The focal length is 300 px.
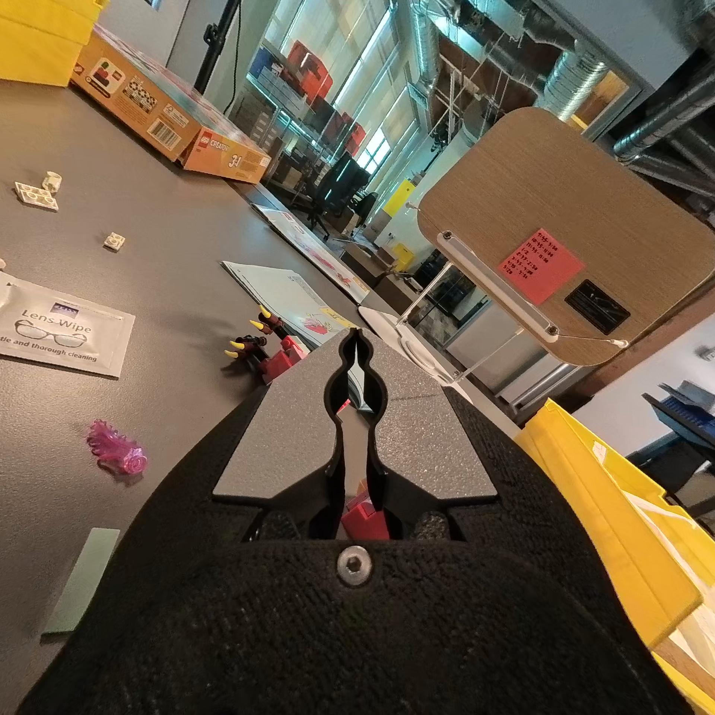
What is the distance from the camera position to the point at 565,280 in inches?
15.94

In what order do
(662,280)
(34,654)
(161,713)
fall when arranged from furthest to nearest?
(662,280) > (34,654) > (161,713)

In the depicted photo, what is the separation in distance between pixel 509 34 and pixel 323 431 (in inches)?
173.08

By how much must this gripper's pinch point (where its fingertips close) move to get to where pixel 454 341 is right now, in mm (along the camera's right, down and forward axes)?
(1305, -200, 3897)

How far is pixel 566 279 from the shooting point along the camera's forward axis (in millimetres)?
405

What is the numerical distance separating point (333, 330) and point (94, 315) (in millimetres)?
204

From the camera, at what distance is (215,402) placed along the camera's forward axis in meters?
0.176

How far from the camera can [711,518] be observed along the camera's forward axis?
7.039 ft

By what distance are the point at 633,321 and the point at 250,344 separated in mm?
466

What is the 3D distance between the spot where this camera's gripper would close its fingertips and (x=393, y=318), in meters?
0.436

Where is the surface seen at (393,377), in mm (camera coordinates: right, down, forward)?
(12, 7, 101)

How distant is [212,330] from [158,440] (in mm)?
99

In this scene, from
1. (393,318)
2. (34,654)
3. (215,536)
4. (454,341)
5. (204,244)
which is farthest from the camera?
(454,341)

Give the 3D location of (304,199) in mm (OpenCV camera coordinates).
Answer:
(-771, -2290, 4356)

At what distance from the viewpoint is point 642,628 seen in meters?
0.194

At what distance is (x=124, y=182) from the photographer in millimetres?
281

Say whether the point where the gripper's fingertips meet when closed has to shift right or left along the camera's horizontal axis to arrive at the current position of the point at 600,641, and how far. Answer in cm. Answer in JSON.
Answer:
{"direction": "right", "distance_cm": 3.5}

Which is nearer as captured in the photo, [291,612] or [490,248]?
[291,612]

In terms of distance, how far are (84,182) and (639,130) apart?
367.2 cm

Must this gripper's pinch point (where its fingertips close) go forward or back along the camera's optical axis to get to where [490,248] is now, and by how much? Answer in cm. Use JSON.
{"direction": "forward", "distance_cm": 27.4}

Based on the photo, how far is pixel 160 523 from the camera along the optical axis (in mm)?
60

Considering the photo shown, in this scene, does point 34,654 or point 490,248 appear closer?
point 34,654

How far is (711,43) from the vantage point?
68.39 inches

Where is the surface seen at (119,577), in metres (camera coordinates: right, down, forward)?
(-0.041, 0.038, 0.052)

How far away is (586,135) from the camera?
2717 millimetres

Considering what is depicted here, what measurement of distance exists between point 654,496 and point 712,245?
34.3 centimetres
